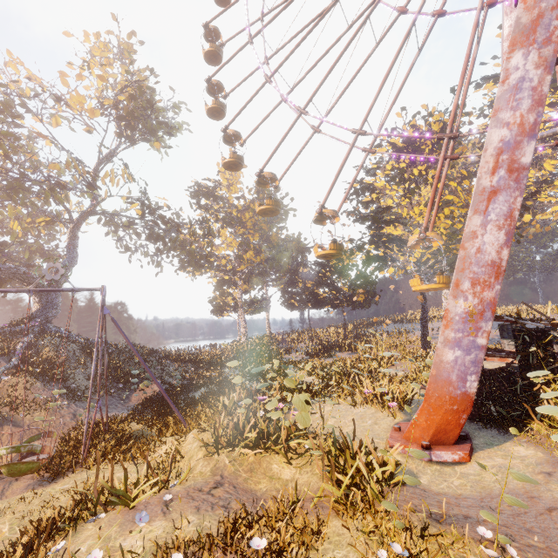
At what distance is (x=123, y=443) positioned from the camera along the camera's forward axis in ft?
36.4

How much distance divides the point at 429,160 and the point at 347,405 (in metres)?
21.2

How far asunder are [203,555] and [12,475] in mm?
7932

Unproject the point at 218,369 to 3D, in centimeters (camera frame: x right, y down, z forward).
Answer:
(-532, 793, 2452)

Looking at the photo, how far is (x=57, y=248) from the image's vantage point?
128 feet

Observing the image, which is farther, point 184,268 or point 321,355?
point 184,268

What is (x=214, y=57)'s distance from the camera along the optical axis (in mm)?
24109

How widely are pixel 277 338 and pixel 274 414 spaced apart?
123 feet

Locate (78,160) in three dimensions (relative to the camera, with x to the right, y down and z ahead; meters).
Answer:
(-13.76, -8.12, 19.19)

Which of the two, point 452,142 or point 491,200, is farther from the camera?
point 452,142

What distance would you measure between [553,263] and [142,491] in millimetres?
80333

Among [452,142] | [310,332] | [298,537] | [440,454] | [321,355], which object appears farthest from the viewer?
[310,332]

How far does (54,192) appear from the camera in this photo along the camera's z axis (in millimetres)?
20453

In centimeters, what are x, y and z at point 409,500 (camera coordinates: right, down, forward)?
(265, 450, 568)

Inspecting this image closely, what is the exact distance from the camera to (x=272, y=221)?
2005 inches

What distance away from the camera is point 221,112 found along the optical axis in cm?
2289

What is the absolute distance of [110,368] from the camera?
69.0 ft

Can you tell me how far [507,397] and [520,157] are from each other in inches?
309

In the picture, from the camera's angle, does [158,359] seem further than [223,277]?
No

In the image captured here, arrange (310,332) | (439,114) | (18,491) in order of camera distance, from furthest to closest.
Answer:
(310,332) > (439,114) > (18,491)

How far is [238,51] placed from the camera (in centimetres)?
2086

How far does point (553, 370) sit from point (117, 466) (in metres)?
14.4

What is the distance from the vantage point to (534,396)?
30.1 ft
